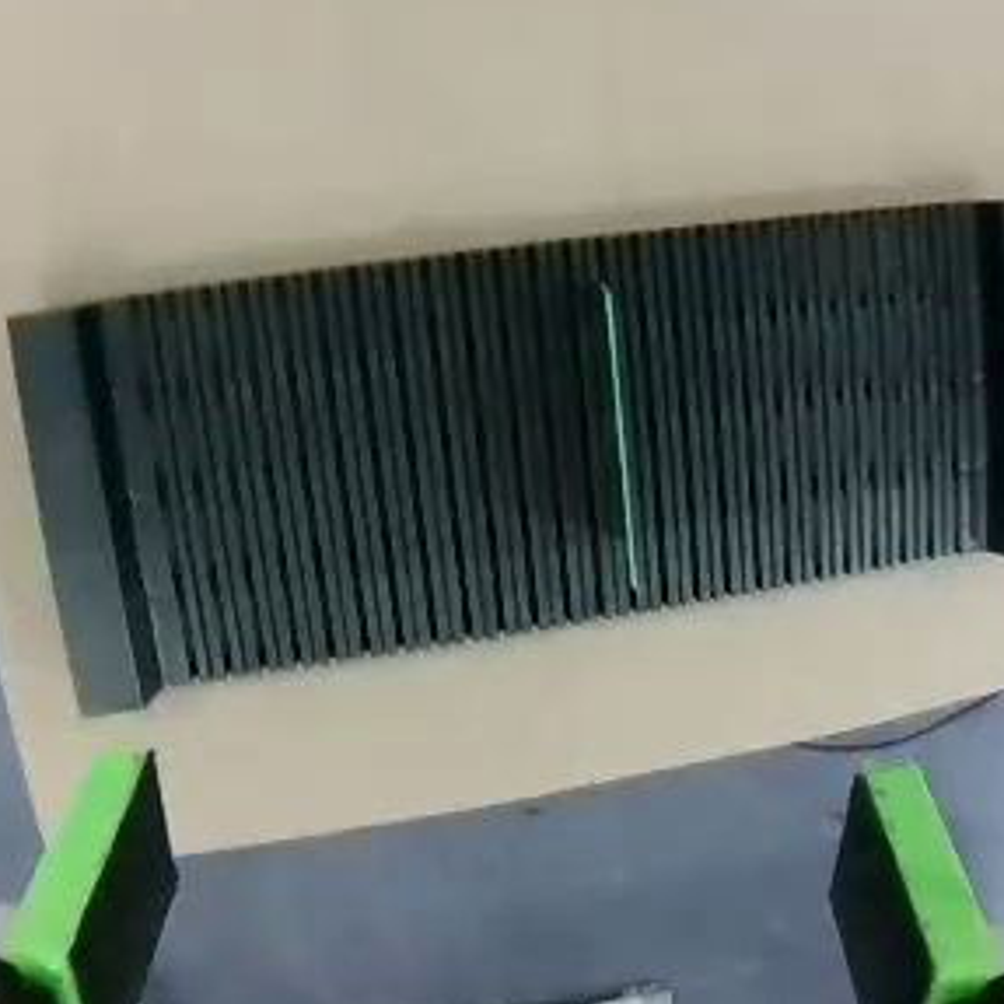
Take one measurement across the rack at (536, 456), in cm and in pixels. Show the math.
True size ≈ 17.6 cm
Edge pixels: (524, 245), (590, 621)
Apparent size = sqrt((590 - 524)^2 + (621 - 245)^2) = 382 px
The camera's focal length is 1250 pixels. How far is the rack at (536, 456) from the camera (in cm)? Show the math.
Distance from the camera = focal length * true size / apparent size = 1250 * 17.6 / 382 = 57.6 cm
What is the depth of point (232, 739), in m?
0.580
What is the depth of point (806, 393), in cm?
58.0
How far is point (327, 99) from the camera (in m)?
0.541
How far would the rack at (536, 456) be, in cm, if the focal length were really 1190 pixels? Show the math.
Distance from the camera = focal length * true size / apparent size = 1190 * 17.6 / 382 = 54.8 cm
